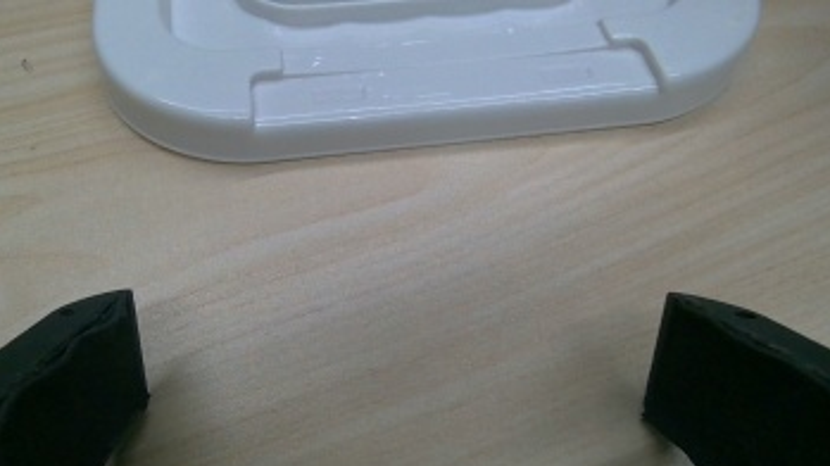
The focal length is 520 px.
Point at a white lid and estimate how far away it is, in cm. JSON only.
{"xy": [405, 72], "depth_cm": 11.9}
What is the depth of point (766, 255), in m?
0.111
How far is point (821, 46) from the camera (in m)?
0.138
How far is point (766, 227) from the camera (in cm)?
11.4
